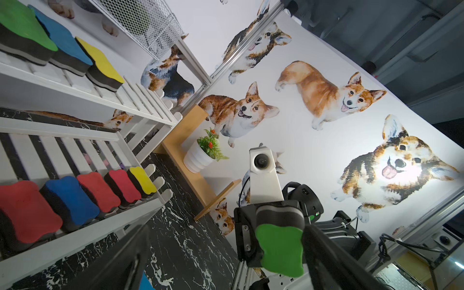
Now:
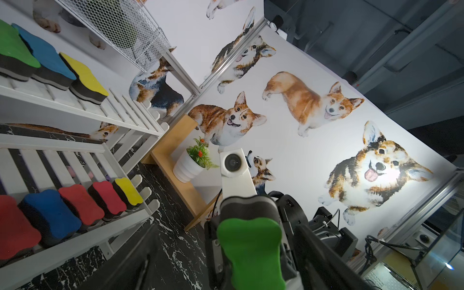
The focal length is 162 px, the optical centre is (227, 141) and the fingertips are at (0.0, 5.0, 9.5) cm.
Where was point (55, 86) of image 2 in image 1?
[72, 72]
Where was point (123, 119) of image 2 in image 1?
[138, 107]
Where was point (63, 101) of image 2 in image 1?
[80, 87]
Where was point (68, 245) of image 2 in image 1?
[86, 231]
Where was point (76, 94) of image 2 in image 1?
[93, 80]
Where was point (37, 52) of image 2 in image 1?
[54, 36]
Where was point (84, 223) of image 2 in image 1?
[102, 210]
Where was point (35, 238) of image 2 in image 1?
[57, 223]
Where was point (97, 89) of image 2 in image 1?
[113, 75]
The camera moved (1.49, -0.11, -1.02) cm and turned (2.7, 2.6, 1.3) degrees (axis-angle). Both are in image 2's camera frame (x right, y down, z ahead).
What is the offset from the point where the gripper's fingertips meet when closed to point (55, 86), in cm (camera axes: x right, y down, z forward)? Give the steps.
Match in image 1: (72, 72)
Lens distortion: small
Corrected for the turn = (72, 72) rotated by (-2.7, -2.6, -1.3) degrees = (59, 82)
Disparity in x = 59 − 55 = 4 px, too small to triangulate
Depth by eye ≈ 18.5 cm
Right of the camera ≈ -19.6 cm
Down from the camera ≈ -5.9 cm
From the fingertips = (right, down, depth) − fingertips = (-19.6, -5.9, 18.5) − (0.0, 5.0, 9.5) = (-19.6, -10.9, 9.0) cm
Between the fingers? no
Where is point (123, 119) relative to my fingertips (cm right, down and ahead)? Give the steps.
Match in image 1: (138, 107)
Lens distortion: small
Corrected for the turn = (138, 107) rotated by (-2.7, -2.6, -1.3) degrees = (128, 116)
Disparity in x = 128 − 123 = 5 px, too small to triangulate
Depth by eye ≈ 26.7 cm
Right of the camera ≈ -17.0 cm
Down from the camera ≈ -3.4 cm
From the fingertips = (right, down, depth) − fingertips = (-17.0, -3.4, 26.7) − (0.0, 5.0, 9.5) = (-17.0, -8.4, 17.2) cm
Between the fingers? no
